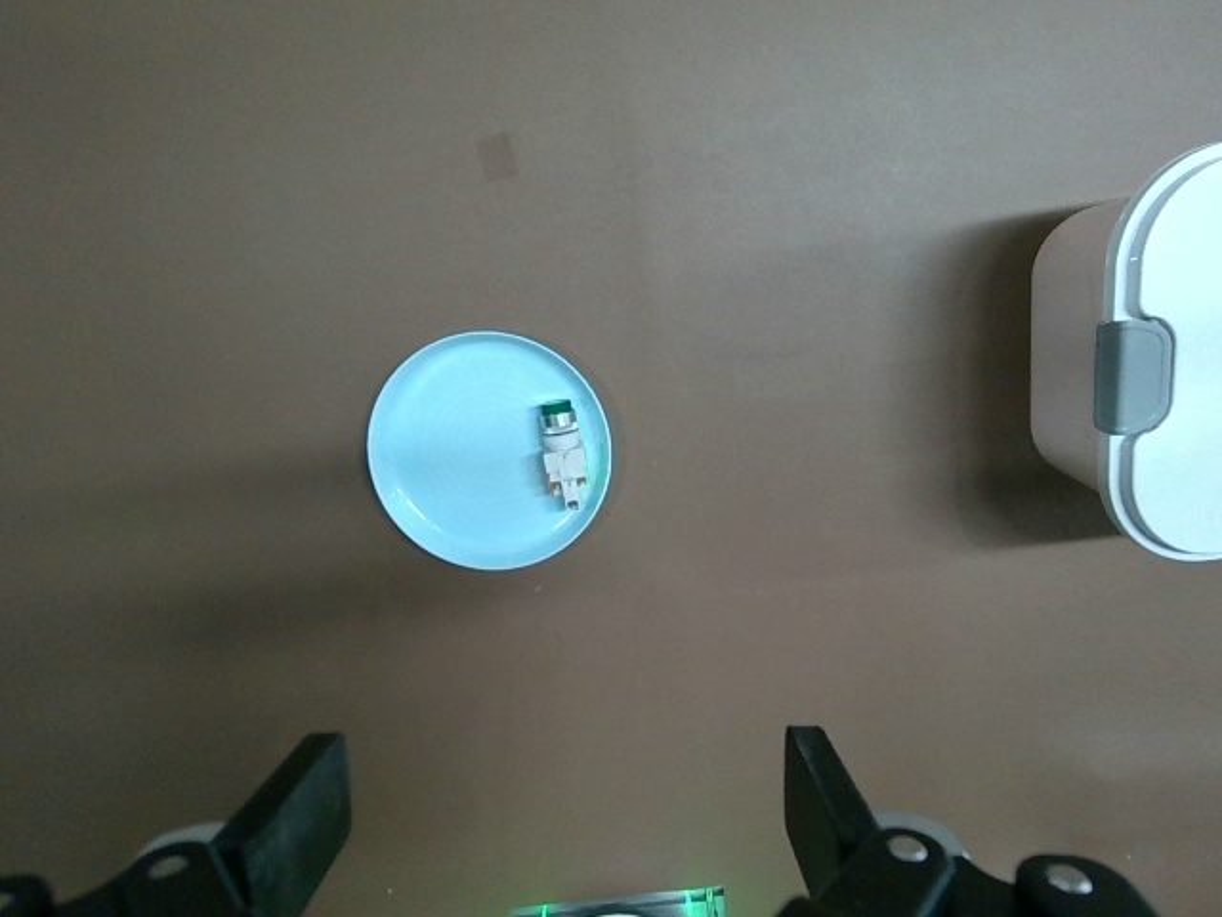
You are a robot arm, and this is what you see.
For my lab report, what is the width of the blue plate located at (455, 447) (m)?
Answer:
~0.185 m.
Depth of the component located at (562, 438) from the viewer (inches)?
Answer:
~21.3 in.
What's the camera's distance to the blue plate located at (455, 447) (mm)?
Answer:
~571 mm.
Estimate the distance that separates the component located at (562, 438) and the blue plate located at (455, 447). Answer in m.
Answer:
~0.090 m.
